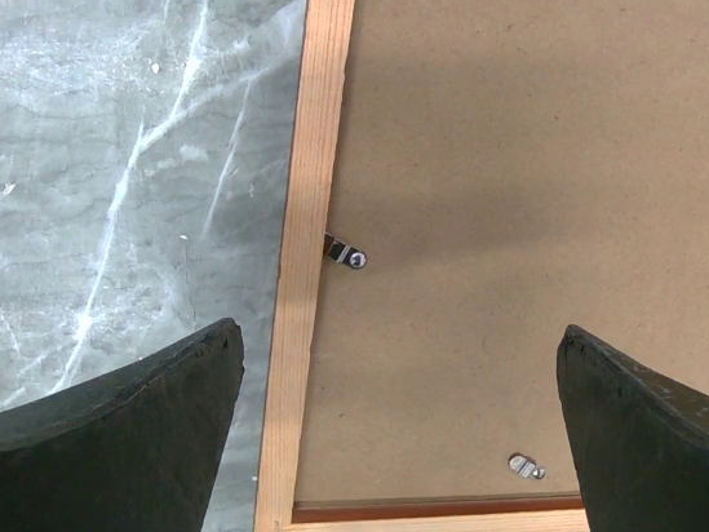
Is the gripper going to be short of the small metal turn clip at column 341, row 251 even after moving 2cm in the direction it points?
(A) Yes (B) No
Answer: (A)
Which side of the fingers is the small metal turn clip at column 341, row 251 on, and how far over?
(A) 2.5cm to the left (B) 2.5cm to the right
Answer: (A)
